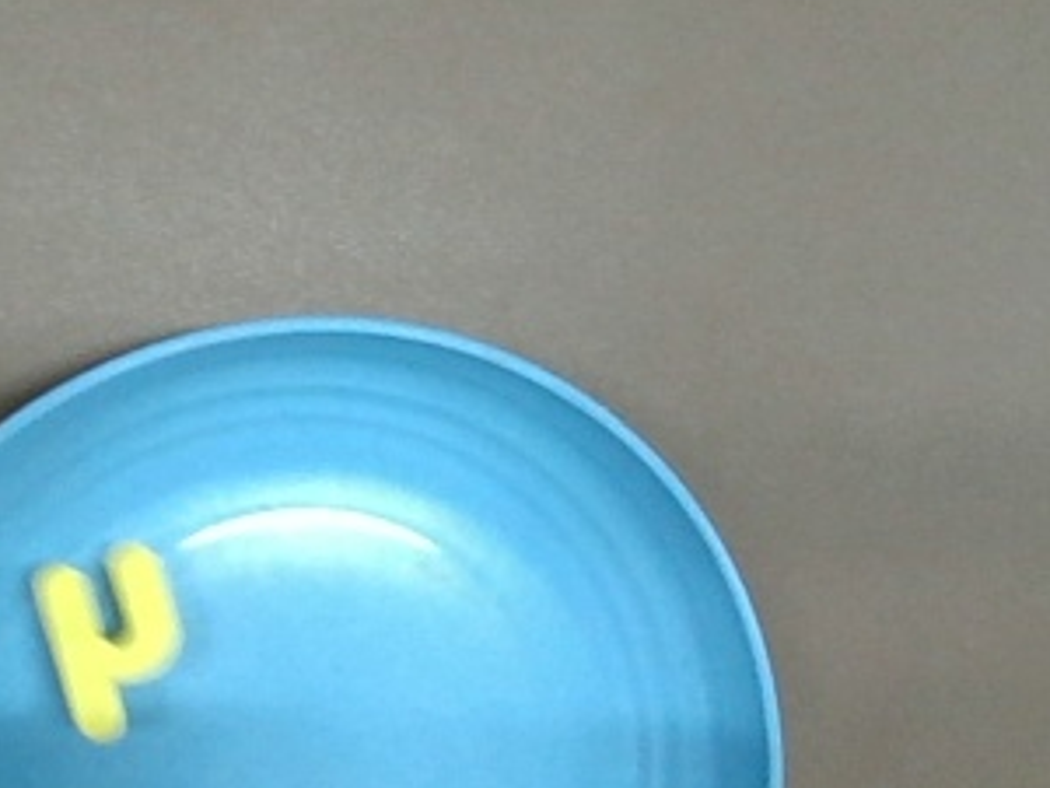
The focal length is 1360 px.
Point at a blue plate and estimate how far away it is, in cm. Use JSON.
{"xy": [421, 744], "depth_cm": 28.5}
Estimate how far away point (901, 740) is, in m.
0.322
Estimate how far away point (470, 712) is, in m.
0.288
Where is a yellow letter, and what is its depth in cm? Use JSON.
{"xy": [110, 646], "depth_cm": 25.9}
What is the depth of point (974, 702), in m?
0.327
